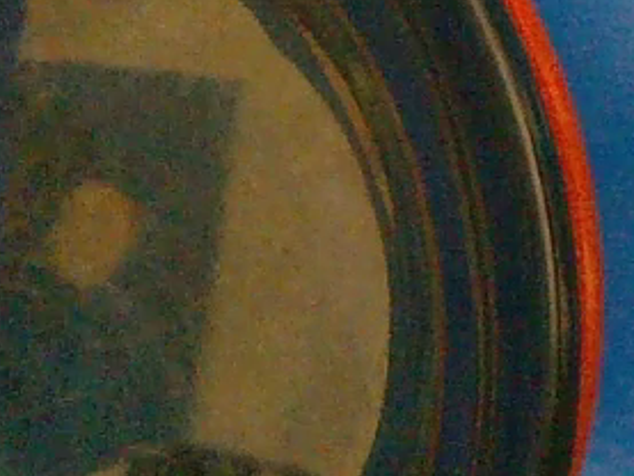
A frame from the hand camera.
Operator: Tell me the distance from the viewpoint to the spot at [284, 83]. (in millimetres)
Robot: 113
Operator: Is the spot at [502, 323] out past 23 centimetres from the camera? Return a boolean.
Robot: false
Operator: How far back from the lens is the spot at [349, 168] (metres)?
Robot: 0.110
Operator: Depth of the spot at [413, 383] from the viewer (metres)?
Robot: 0.106
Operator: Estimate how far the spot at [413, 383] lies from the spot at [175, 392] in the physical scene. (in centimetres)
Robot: 3.9
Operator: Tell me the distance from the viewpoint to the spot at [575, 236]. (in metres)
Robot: 0.087
